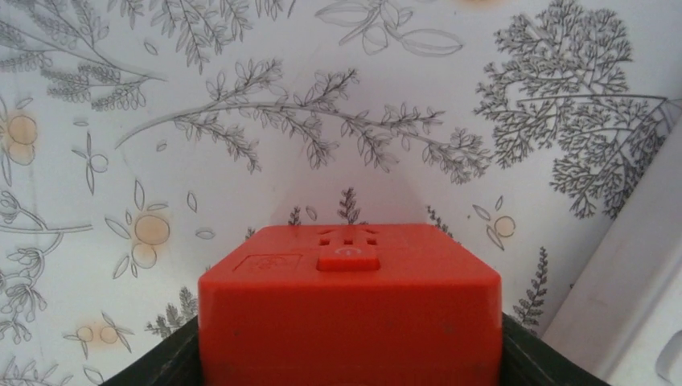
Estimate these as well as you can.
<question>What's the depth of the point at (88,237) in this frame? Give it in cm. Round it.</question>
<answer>13 cm</answer>
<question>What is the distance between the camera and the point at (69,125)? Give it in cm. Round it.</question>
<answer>12 cm</answer>
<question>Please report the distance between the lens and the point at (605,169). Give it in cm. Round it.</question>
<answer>12 cm</answer>
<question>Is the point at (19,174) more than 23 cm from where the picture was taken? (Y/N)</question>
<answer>N</answer>
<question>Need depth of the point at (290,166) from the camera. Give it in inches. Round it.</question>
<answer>5 in</answer>
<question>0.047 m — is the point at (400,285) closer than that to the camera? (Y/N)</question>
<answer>N</answer>
